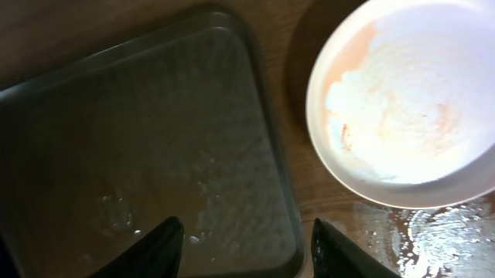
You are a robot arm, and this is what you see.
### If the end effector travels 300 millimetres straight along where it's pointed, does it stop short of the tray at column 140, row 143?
No.

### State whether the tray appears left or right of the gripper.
Left.

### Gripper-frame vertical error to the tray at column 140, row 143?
59 millimetres down.

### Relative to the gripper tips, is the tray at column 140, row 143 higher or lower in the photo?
Higher.

